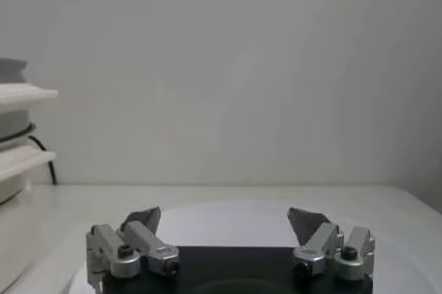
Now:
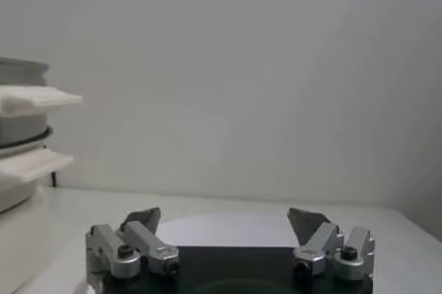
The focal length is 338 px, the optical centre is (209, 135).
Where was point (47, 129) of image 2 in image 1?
[30, 125]
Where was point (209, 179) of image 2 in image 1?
[207, 167]
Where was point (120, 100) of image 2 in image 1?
[111, 93]
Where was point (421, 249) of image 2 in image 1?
[424, 227]
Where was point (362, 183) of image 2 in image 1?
[363, 163]
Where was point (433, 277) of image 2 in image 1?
[434, 255]
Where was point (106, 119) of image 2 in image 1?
[99, 113]
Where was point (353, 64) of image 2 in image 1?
[347, 40]
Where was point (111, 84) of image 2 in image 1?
[101, 78]
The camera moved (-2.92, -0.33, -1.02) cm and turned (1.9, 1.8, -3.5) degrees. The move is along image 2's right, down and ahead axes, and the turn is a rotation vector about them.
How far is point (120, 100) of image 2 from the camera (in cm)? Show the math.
Match in image 1: (111, 93)
Lens distortion: small
Without the rotation = (111, 93) rotated by (-1.9, -1.8, 3.5) degrees = (102, 98)
Parallax in x = 102 − 120 = -18 px
Pixels from centre = 102 − 209 = -107 px
Depth = (focal length × move right − pixels from centre × move ahead) / parallax = (338 × (-2.92) − (-107) × (-1.02)) / (-18) = (-986.96 − 109.14) / (-18) = -1096.1 / (-18) = 60.9 cm
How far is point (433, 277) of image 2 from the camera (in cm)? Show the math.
Match in image 1: (434, 255)
Lens distortion: small
Without the rotation = (434, 255) rotated by (-1.9, -1.8, 3.5) degrees = (414, 278)
Parallax in x = 414 − 433 = -19 px
Pixels from centre = 414 − 209 = 205 px
Depth = (focal length × move right − pixels from centre × move ahead) / parallax = (338 × (-2.92) − 205 × (-1.02)) / (-19) = (-986.96 − (-209.1)) / (-19) = -777.86 / (-19) = 40.9 cm
